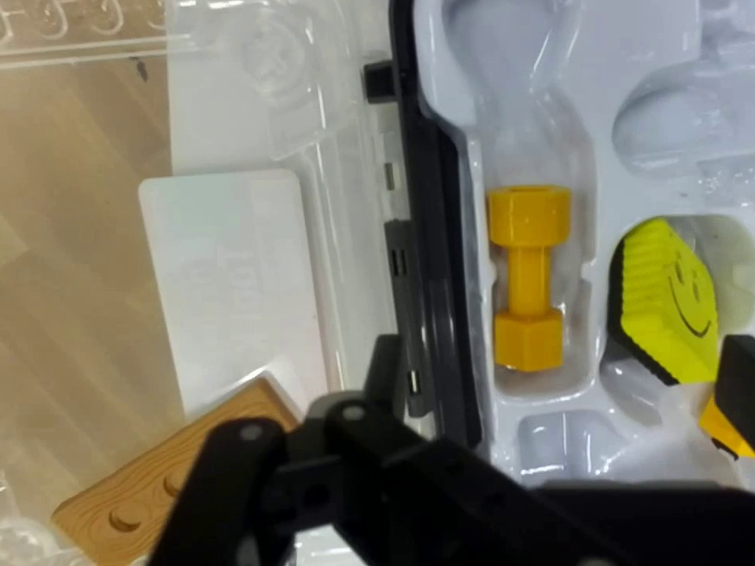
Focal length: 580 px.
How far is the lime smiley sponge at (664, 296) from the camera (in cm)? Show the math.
Physical size: about 6.1 cm
Endpoints: (661, 382), (668, 221)
Size in the image = sqrt((668 - 661)^2 + (382 - 221)^2) = 161 px
Distance from the camera = focal length * physical size / size in the image = 580 * 6.1 / 161 = 22.0 cm
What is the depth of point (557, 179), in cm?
21.5
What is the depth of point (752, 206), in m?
0.220
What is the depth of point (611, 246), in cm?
21.6
